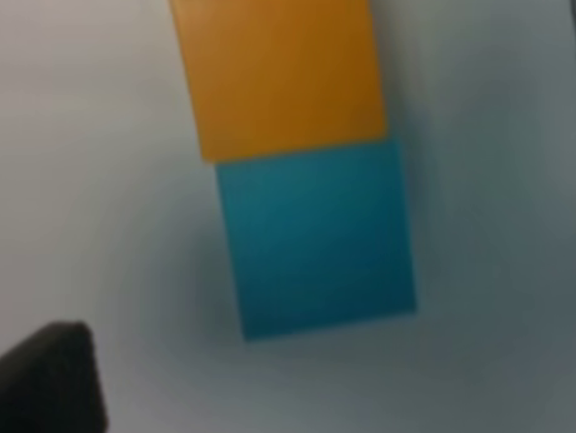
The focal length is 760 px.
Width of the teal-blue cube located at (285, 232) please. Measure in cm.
about 4.2 cm

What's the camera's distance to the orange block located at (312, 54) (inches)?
about 6.9 in

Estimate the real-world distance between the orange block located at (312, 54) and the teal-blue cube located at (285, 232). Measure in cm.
about 4.2 cm

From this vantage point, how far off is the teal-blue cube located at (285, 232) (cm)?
about 18.0 cm

